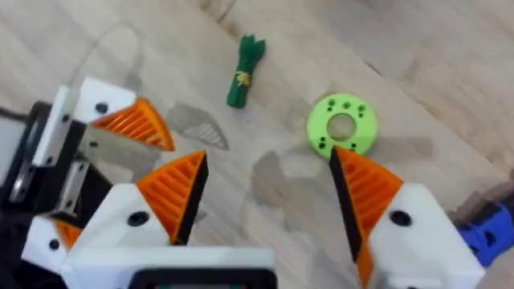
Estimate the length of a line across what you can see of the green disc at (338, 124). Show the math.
Real size ≈ 8.9 cm
Edges: (307, 129), (377, 120)
Apparent size = √((377 - 307)² + (129 - 120)²) = 71 px
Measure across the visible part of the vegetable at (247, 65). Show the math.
Real size ≈ 10.6 cm
Edges: (238, 107), (254, 35)
Apparent size = √((254 - 238)² + (107 - 35)²) = 74 px
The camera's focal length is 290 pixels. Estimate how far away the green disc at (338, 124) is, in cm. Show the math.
Depth = focal length × real size / apparent size = 290 × 8.9 / 71 = 36.4 cm
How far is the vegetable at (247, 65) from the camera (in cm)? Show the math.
Depth = focal length × real size / apparent size = 290 × 10.6 / 74 = 41.5 cm
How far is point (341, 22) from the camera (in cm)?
40.1
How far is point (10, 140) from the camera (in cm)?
25.1
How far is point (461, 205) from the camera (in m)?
0.377
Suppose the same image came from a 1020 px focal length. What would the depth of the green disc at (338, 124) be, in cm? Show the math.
Depth = focal length × real size / apparent size = 1020 × 8.9 / 71 = 127.9 cm
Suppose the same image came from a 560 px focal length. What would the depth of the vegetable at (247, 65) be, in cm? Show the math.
Depth = focal length × real size / apparent size = 560 × 10.6 / 74 = 80.2 cm
